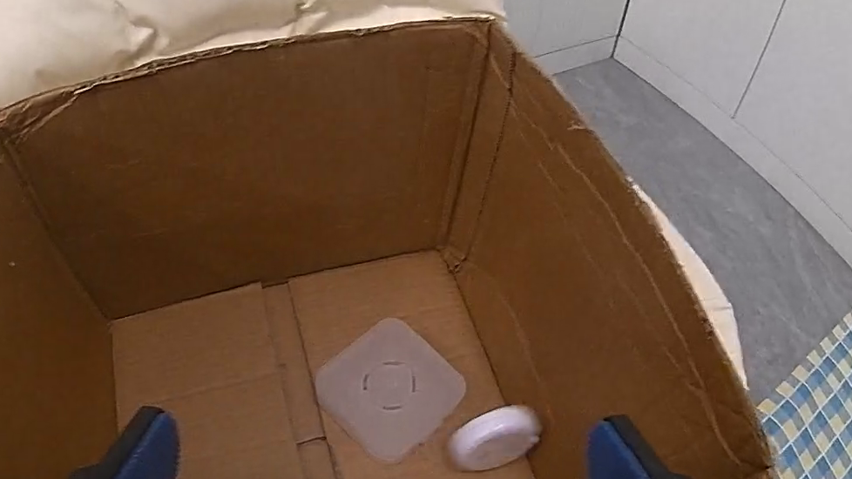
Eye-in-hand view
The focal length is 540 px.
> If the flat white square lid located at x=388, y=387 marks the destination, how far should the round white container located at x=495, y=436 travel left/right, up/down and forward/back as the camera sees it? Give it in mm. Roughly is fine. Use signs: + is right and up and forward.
(-68, 28, 26)
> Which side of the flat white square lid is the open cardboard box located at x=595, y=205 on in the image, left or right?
right
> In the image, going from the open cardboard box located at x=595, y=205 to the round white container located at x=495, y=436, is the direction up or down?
down
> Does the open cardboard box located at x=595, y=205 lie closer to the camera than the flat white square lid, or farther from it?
closer
